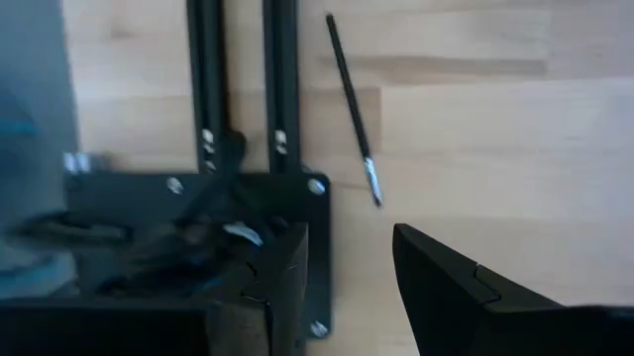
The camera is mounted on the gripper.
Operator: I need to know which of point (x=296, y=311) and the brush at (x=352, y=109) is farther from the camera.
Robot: the brush at (x=352, y=109)
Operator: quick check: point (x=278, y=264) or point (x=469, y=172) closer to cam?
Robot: point (x=278, y=264)
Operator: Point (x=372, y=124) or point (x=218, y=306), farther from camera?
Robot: point (x=372, y=124)
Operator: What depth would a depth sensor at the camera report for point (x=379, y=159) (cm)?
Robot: 23.4 centimeters
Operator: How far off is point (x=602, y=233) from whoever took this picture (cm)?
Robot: 21.6 centimeters
